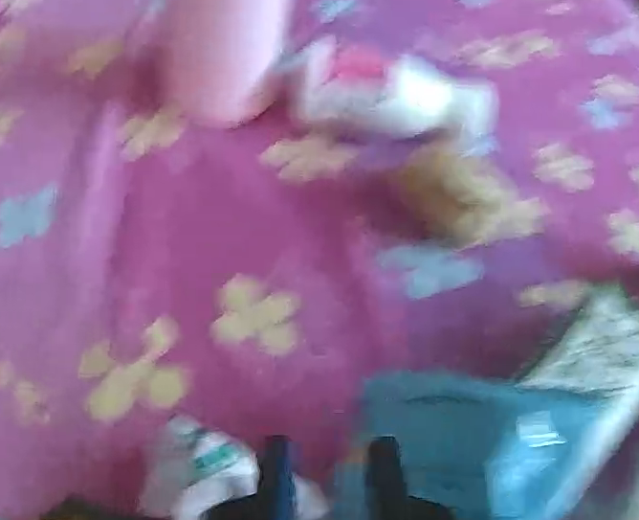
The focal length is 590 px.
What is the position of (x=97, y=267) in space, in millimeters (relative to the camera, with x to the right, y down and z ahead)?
(-103, 2, 260)

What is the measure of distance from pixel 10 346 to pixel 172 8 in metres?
0.185

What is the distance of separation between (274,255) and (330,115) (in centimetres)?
9.1

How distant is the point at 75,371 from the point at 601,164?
0.348m

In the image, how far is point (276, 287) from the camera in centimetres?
26.7

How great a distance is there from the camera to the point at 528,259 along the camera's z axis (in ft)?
0.991

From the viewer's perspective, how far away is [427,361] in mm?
253

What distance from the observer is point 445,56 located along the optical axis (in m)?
0.423

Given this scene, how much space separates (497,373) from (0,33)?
16.37 inches

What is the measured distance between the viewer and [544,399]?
17.7cm

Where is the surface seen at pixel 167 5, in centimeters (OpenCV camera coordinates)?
(-7.9, -13.6, 28.4)

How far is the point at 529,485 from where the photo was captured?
16.1cm

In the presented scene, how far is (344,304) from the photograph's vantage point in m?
0.266

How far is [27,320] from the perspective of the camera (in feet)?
0.779

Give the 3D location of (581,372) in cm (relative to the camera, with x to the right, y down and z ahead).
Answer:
(10.4, 4.3, 21.4)

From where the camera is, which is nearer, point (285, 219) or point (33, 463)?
point (33, 463)

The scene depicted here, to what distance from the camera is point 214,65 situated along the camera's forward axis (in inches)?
11.88

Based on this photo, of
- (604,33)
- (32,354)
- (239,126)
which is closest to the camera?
(32,354)

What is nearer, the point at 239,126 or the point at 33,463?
the point at 33,463

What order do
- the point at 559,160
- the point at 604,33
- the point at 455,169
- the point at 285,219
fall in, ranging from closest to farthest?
1. the point at 455,169
2. the point at 285,219
3. the point at 559,160
4. the point at 604,33

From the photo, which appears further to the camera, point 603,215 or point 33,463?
point 603,215

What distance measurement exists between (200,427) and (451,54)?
0.342 metres
